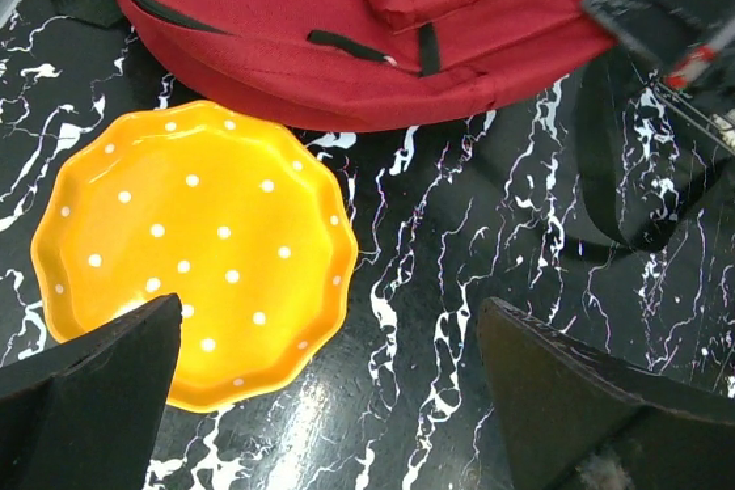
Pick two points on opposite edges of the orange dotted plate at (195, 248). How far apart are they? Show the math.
Actual span ≈ 19.7 cm
Edges: (59, 170), (338, 329)
Span in pixels = √((338 − 59)² + (329 − 170)²) = 321 px
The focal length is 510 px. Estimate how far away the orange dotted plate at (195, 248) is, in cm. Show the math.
Depth = focal length × actual span / span in pixels = 510 × 19.7 / 321 = 31.3 cm
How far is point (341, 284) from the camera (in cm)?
33.9
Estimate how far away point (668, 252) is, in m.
0.440
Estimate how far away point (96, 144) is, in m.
0.316
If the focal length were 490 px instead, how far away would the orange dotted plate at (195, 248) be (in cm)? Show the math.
Depth = focal length × actual span / span in pixels = 490 × 19.7 / 321 = 30.1 cm
